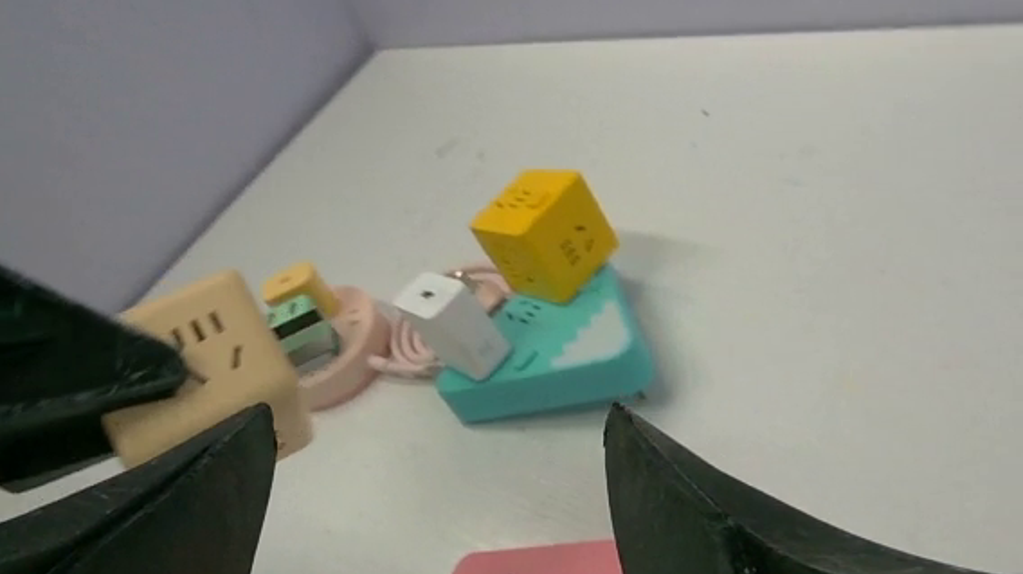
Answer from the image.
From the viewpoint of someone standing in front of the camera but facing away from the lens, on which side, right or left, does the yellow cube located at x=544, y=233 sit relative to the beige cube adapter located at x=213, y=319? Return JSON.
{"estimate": "right"}

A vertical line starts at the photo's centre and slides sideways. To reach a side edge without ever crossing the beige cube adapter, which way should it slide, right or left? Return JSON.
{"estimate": "right"}

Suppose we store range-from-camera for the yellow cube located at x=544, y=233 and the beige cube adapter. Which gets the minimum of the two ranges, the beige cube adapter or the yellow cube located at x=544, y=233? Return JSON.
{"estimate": "the beige cube adapter"}

